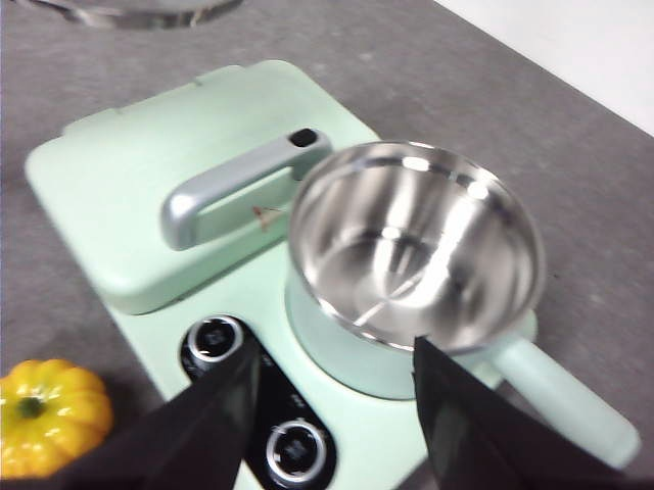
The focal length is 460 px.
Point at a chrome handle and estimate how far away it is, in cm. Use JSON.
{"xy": [298, 150], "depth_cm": 33.2}
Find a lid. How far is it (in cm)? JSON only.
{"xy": [103, 179], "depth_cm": 34.6}
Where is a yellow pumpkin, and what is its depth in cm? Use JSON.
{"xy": [55, 407], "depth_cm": 28.5}
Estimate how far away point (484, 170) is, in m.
0.30
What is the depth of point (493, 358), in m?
0.27
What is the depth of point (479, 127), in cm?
56.7
